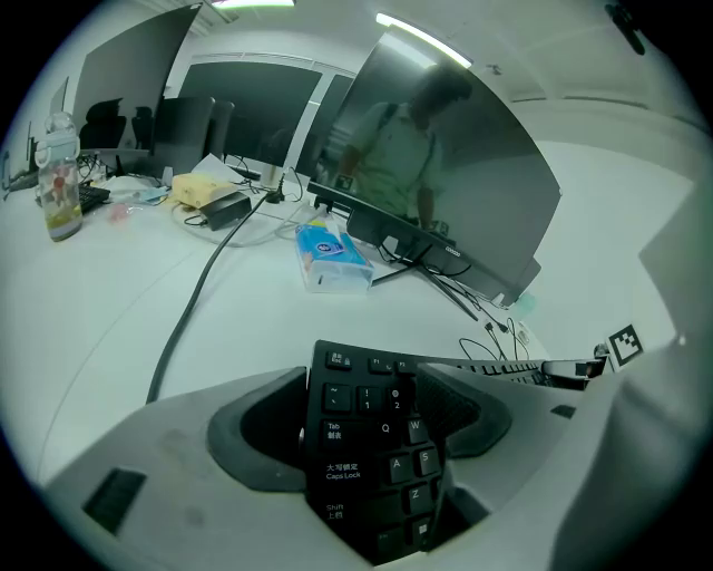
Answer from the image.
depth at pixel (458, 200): 279 millimeters
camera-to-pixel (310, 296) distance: 224 millimeters
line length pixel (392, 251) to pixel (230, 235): 363 millimeters
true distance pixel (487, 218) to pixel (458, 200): 94 millimeters
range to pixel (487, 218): 303 millimeters
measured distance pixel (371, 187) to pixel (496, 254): 360 millimeters
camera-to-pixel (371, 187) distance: 261 millimeters
